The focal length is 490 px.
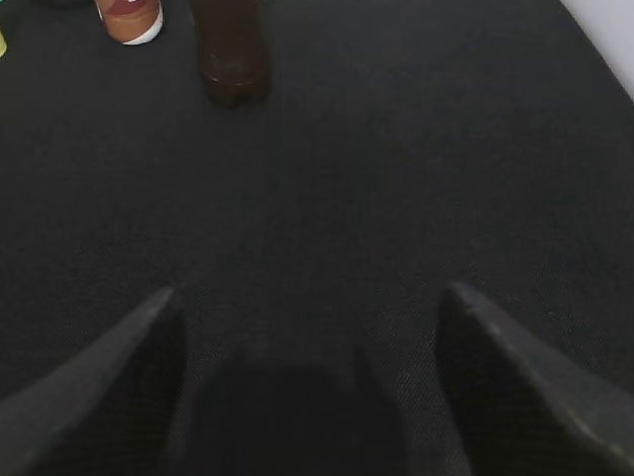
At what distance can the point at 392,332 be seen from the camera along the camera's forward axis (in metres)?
0.305

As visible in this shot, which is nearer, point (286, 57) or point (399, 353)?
point (399, 353)

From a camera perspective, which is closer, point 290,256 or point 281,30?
point 290,256

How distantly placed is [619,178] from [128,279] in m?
0.358

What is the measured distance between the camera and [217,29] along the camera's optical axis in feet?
1.150

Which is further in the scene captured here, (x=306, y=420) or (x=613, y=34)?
(x=613, y=34)

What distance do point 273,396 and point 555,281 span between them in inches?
7.68

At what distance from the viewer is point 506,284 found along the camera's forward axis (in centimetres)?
32.4

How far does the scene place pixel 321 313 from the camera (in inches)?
12.23

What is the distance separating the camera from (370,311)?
0.312 meters

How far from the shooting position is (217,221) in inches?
13.62

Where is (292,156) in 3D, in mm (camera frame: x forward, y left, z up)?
(380, 19, 63)

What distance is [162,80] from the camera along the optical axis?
0.424 m

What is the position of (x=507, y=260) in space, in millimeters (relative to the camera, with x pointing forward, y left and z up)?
(334, -127, -15)

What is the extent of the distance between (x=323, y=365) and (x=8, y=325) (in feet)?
0.624

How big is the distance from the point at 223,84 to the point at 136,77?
92 millimetres

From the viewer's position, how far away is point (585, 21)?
49.7 centimetres

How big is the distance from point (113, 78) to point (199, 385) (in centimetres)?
28.3

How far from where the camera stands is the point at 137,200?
1.166 feet

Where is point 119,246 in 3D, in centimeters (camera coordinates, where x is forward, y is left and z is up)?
(33.4, 13.2, -0.5)

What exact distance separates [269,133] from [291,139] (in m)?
0.019
